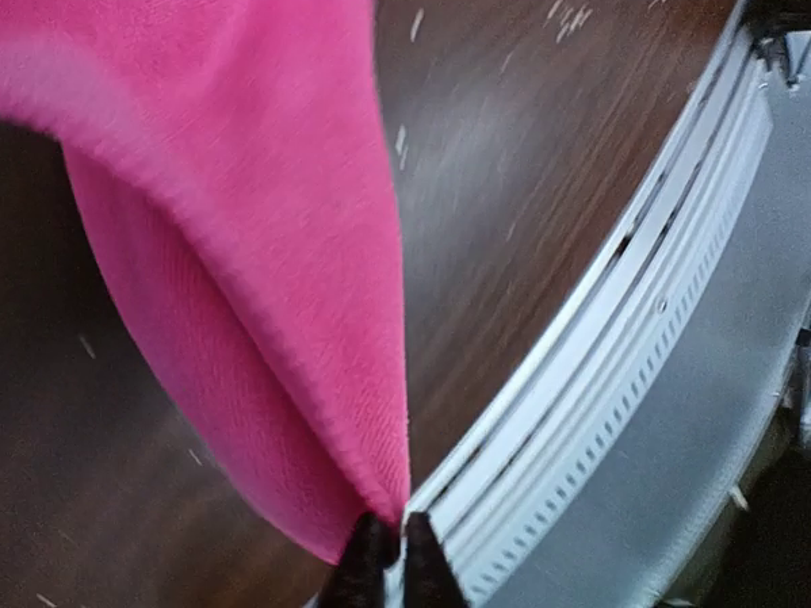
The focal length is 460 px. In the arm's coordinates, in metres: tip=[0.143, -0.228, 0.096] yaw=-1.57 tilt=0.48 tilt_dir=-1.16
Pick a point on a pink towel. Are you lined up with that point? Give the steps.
Pink towel: at (202, 87)
Going straight down, the gripper lands at: (290, 378)
Gap right in the picture ≈ -0.029 m
Gap up in the picture ≈ 0.108 m
Picture right, in the arm's axes = (cos(yaw), sin(yaw)) = (cos(-1.57), sin(-1.57)) = (0.001, -1.000)
Picture up, in the arm's axes = (-sin(yaw), cos(yaw)) = (1.000, 0.001)
Move = gap right × picture right + gap up × picture up = -0.029 × (0.001, -1.000) + 0.108 × (1.000, 0.001) = (0.108, 0.029) m
New position = tip + move = (0.143, -0.228) + (0.108, 0.029) = (0.251, -0.199) m
Distance to move = √(0.108² + 0.029²) = 0.112 m
Lined up (within 0.02 m)? 0.112 ≥ 0.02, so no
